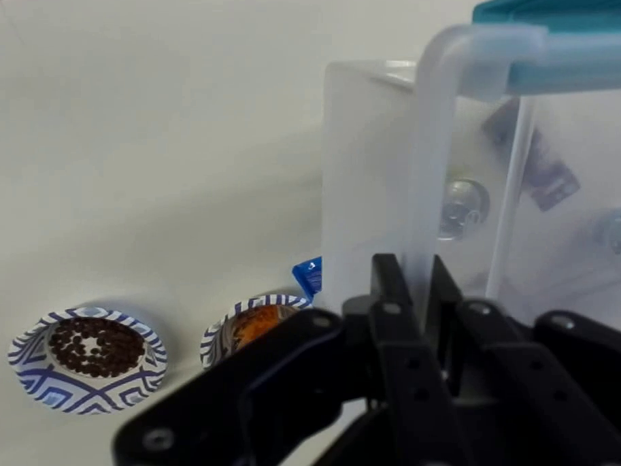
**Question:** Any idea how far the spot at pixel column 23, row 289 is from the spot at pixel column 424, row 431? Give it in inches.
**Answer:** Approximately 19.9 inches

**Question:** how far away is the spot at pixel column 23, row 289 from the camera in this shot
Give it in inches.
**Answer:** Approximately 19.1 inches

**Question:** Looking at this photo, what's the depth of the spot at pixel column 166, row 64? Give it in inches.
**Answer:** Approximately 15.9 inches

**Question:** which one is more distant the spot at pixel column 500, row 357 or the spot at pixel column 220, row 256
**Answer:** The spot at pixel column 220, row 256

